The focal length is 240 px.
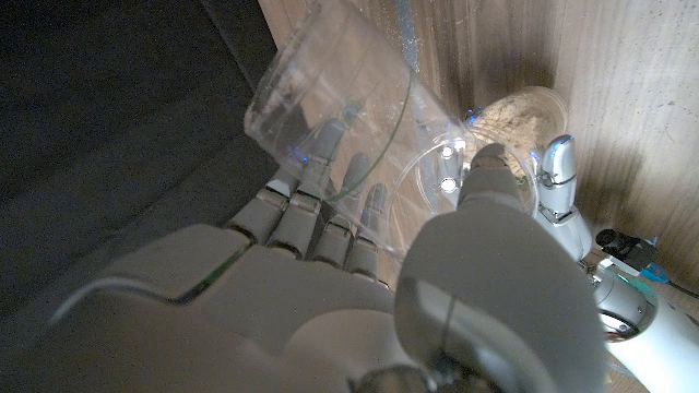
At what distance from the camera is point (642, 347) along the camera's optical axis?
19.0 cm

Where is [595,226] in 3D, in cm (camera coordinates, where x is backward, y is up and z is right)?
(-32.0, -2.6, 31.9)

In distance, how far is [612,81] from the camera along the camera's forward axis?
0.232 m

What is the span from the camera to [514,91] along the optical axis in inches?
11.02

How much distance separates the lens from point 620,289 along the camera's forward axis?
18.5 cm

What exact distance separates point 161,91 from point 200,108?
0.051 metres

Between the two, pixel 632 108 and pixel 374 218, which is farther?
pixel 632 108

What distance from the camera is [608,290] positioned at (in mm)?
185

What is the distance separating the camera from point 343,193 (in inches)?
4.40

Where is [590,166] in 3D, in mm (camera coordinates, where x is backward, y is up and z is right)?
(-284, 42, 277)

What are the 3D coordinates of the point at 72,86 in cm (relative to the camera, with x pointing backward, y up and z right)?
(-28.7, 12.9, -33.2)

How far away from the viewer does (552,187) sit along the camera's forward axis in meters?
0.172

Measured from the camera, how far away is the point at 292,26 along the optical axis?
399mm

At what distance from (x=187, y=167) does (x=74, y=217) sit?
0.445ft

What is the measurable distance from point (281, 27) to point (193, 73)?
0.521ft

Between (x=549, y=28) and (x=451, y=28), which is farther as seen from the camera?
(x=451, y=28)

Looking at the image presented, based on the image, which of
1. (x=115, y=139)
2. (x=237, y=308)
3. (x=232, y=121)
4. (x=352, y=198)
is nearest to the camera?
(x=237, y=308)

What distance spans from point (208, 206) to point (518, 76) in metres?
0.473

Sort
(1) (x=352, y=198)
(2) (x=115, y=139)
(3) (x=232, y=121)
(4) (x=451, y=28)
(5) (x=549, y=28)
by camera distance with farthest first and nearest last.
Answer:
(3) (x=232, y=121), (2) (x=115, y=139), (4) (x=451, y=28), (5) (x=549, y=28), (1) (x=352, y=198)

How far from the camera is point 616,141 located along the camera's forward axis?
0.257 metres

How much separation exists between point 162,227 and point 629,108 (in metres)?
0.586

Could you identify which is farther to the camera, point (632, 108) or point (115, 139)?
point (115, 139)

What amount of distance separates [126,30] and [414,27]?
0.369m
